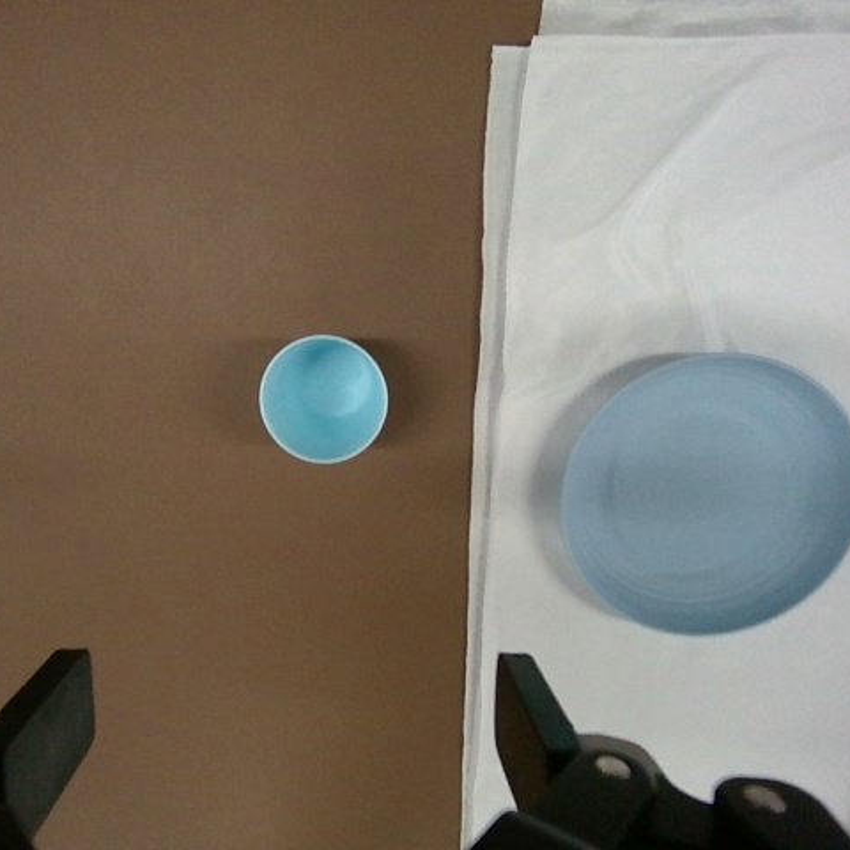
Question: does the gripper need to shift right to line up with the plate at (714, 482)
Answer: yes

Question: Approach-axis distance from fingertips to the plate at (714, 482), please. Round it.
Answer: About 31 cm along the axis.

